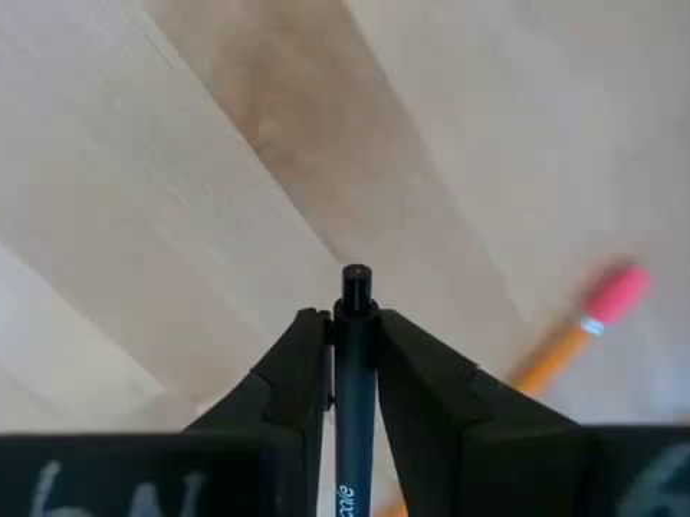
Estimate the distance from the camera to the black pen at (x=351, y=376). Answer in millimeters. Approximately 102 mm
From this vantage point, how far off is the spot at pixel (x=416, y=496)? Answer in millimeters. Approximately 80 mm
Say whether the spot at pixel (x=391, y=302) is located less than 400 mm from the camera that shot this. Yep
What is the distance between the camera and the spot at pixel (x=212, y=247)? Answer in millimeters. Approximately 169 mm
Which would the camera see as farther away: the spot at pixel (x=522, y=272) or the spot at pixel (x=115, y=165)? The spot at pixel (x=522, y=272)
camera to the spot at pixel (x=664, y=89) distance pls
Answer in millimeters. Approximately 166 mm
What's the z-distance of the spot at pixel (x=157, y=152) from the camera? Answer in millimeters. Approximately 150 mm
